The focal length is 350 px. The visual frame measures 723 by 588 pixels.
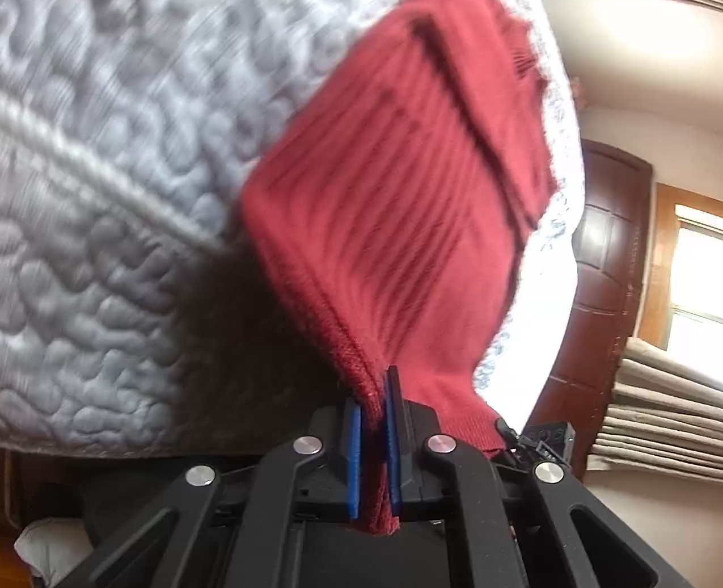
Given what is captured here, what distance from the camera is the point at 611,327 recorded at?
1.26 meters

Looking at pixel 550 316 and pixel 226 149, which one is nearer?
pixel 226 149

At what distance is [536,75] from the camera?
40.5 cm

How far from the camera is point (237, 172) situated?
162mm

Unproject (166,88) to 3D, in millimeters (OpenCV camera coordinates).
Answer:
(-86, -88, 114)

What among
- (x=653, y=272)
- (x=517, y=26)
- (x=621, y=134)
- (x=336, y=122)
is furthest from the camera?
(x=621, y=134)

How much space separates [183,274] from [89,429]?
11.1 centimetres

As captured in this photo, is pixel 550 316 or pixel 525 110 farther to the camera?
pixel 550 316

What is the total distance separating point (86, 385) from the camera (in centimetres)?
13.7

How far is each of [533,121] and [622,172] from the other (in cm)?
158.5

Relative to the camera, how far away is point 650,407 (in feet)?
3.37

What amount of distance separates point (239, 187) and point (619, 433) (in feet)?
5.13

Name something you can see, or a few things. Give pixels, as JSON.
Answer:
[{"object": "quilted grey mattress", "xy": [66, 140]}]

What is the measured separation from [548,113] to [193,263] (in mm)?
592

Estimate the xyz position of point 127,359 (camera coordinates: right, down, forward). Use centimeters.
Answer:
(-12.8, 3.6, 15.7)

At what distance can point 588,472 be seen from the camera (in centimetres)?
113.8

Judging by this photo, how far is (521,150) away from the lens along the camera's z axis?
41.4 centimetres

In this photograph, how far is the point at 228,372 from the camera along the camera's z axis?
0.702 feet
